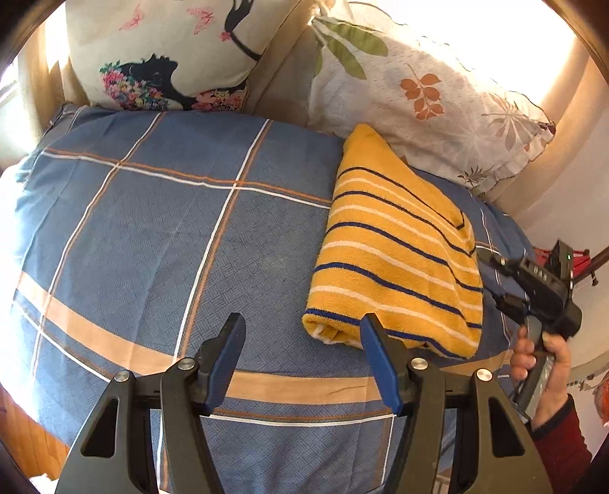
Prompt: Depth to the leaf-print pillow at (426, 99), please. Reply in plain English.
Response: That's 9.8 inches.

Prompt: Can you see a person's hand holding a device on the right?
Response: Yes, it's holding a black device.

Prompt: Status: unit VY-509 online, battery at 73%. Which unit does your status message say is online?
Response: VY-509

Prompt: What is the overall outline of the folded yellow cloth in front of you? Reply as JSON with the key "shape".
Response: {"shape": "roughly rectangular"}

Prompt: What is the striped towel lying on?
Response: The blue bedspread

